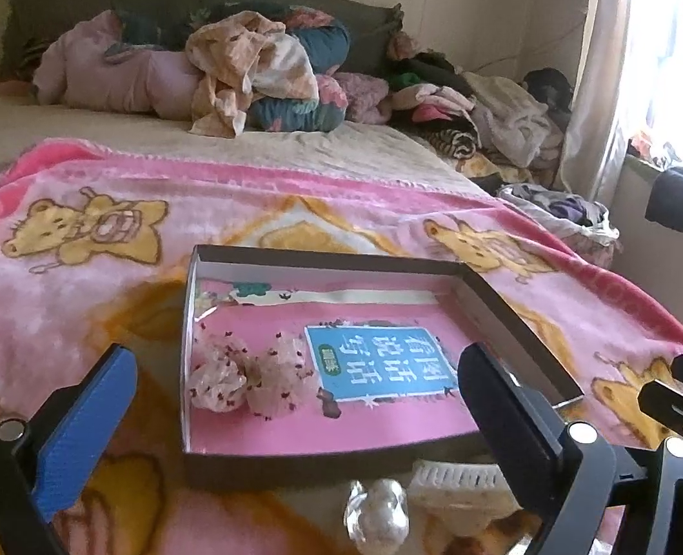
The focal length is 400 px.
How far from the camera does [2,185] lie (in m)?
0.41

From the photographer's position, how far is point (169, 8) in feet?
4.78

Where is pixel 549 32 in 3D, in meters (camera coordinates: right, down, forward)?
(1.301, -1.398, 1.805)

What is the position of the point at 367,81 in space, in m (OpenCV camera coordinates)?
(0.138, -0.879, 1.646)

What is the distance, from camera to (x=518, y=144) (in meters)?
1.60

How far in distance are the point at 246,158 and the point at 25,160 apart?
464 millimetres

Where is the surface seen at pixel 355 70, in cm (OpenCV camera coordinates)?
(8.9, -102.9, 180.4)

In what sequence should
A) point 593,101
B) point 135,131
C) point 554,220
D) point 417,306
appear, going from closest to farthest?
point 417,306
point 135,131
point 554,220
point 593,101

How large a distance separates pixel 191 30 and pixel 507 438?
66.56 inches

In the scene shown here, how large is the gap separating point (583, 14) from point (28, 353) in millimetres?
2469

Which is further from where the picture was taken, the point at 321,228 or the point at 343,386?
the point at 321,228

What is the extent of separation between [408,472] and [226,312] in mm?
201

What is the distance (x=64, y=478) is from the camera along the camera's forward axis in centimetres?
6.0

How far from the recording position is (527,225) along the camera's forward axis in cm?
72.1

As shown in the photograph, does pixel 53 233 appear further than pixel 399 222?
No

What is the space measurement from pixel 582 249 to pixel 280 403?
1416mm

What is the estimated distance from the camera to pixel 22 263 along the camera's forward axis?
30.4cm

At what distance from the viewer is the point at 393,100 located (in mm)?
1695

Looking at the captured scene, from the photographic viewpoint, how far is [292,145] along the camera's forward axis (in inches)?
39.24

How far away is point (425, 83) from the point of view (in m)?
1.60

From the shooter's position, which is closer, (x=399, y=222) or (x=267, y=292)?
(x=267, y=292)

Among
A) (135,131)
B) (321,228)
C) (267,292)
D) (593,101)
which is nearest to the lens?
(267,292)

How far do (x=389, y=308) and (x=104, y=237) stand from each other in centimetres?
32.0
